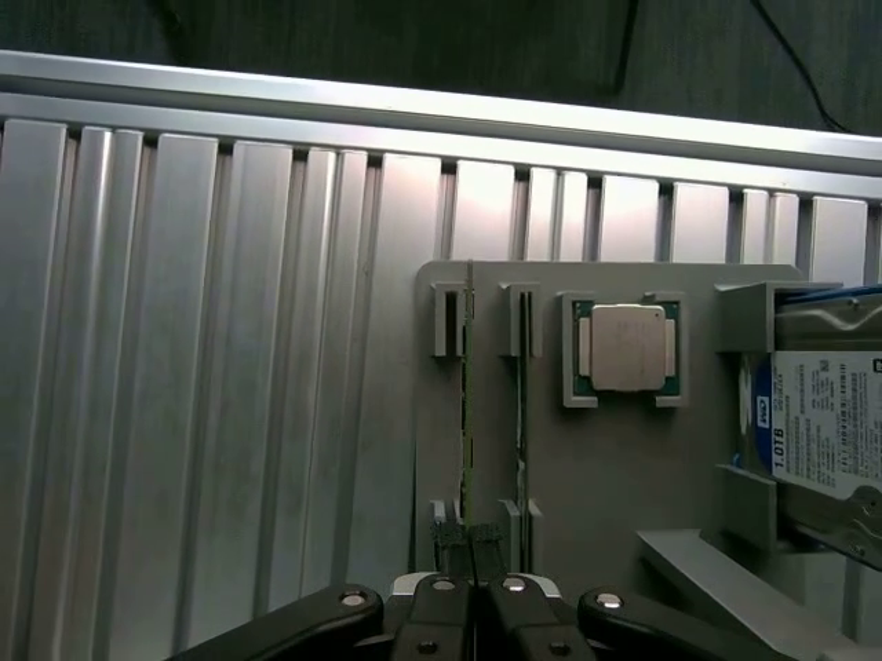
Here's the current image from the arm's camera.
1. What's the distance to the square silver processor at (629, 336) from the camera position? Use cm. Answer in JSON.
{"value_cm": 27.0}
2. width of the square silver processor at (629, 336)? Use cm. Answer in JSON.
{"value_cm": 3.9}
